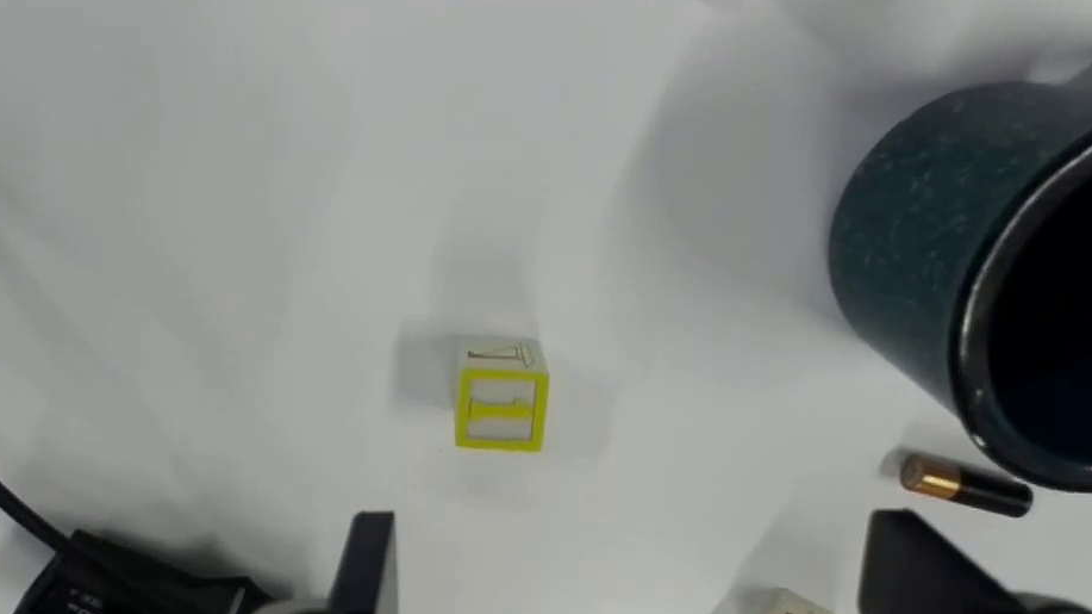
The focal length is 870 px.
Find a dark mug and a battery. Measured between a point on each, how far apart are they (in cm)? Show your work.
Dark mug: pixel (935, 225), depth: about 23.7 cm
Battery: pixel (966, 482), depth: about 32.9 cm
Offset across the image: about 9.7 cm
Depth offset = 32.9 - 23.7 = 9.2 cm
Straight-line distance = sqrt(offset across the image^2 + depth offset^2) = sqrt(9.7^2 + 9.2^2) = 13.4 cm
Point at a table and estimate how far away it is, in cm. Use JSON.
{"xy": [204, 225], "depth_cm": 29.3}
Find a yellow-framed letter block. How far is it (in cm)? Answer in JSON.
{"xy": [500, 399], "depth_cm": 30.0}
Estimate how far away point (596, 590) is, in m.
0.363
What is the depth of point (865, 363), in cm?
32.3
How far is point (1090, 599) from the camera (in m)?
0.371
